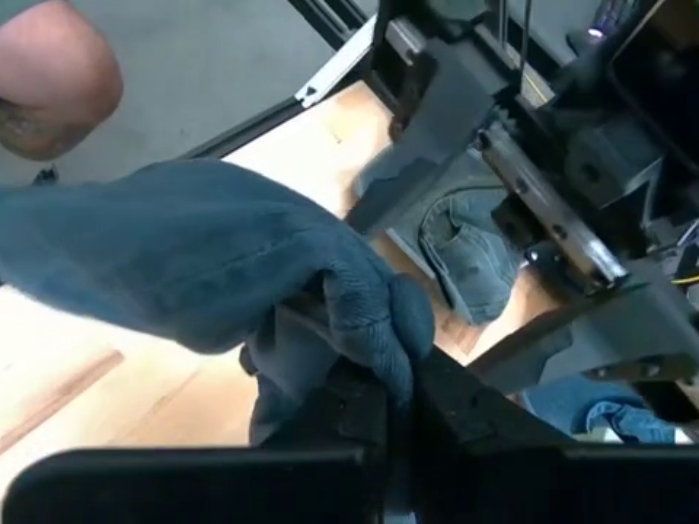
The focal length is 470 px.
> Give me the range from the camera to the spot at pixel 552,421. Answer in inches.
19.7 in.
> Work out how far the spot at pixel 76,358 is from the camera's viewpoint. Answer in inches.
13.0 in.
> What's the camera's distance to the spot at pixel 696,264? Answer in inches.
97.5 in.
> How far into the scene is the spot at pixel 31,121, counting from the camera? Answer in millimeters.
704 mm.
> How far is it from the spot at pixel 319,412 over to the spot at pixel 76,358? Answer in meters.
0.329 m.
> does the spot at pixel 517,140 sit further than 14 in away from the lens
No.
